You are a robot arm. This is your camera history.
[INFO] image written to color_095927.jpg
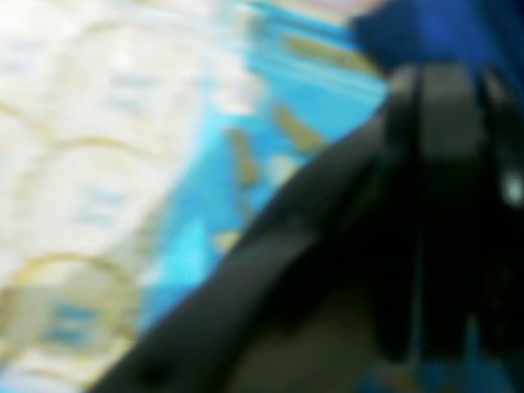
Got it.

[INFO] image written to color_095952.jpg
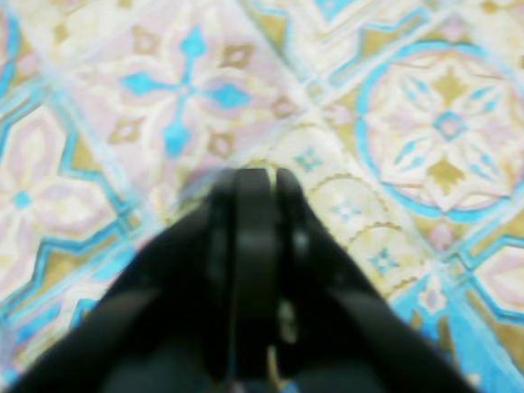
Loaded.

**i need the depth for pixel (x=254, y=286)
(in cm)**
About 9.4 centimetres.

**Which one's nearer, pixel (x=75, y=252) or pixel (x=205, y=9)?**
Pixel (x=75, y=252).

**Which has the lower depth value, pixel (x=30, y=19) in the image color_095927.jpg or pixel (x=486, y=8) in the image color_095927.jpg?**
Pixel (x=486, y=8) in the image color_095927.jpg.

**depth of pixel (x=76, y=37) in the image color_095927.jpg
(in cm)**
About 17.9 centimetres.

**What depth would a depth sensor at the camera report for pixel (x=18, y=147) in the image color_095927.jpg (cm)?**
About 18.3 centimetres.

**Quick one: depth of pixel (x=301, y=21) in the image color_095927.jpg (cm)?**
About 16.7 centimetres.

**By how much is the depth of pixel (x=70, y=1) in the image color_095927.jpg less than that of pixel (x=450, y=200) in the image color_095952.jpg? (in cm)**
4.3 centimetres.

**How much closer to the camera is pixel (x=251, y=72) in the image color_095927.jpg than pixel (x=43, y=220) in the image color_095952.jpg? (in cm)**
4.6 centimetres.

